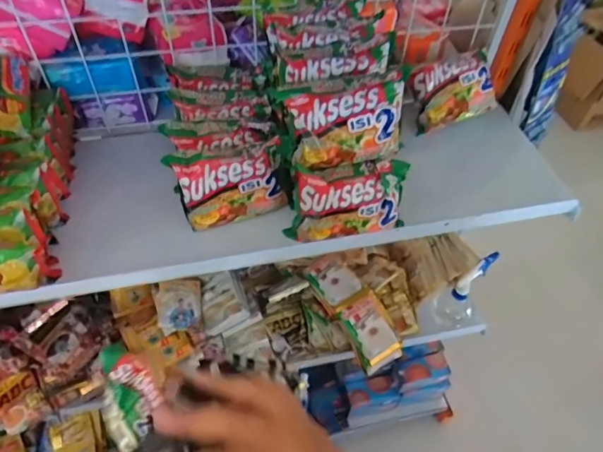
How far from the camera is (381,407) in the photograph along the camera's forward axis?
1.193 metres

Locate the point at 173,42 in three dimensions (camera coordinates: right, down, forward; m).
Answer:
(-0.187, -0.269, 0.693)

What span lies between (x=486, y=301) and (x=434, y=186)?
0.651m

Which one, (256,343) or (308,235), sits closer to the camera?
(308,235)

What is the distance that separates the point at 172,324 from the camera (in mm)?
886

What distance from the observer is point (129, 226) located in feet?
3.192

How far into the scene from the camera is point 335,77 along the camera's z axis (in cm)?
59.2

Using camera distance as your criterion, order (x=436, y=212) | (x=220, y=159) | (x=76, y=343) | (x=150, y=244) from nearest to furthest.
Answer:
(x=220, y=159) < (x=76, y=343) < (x=150, y=244) < (x=436, y=212)

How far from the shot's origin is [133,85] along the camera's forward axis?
0.732m

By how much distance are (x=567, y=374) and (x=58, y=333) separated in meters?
1.443

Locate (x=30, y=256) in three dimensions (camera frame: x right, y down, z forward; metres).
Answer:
(-0.300, 0.034, 0.524)

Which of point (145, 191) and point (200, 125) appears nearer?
point (200, 125)

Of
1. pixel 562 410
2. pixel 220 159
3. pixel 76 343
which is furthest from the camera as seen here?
pixel 562 410

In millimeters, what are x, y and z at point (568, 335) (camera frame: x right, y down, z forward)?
(828, 339, 1474)

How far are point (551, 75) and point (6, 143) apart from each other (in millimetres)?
835

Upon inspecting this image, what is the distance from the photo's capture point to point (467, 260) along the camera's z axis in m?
1.017

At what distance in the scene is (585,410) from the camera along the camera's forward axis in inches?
57.99

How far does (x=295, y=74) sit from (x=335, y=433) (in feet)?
3.173

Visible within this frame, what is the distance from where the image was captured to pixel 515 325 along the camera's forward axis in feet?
4.942

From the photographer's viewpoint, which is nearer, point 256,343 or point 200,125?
point 200,125

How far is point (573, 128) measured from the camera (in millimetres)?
2264

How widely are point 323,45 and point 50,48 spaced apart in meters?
0.389

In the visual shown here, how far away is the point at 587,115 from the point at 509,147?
1647mm
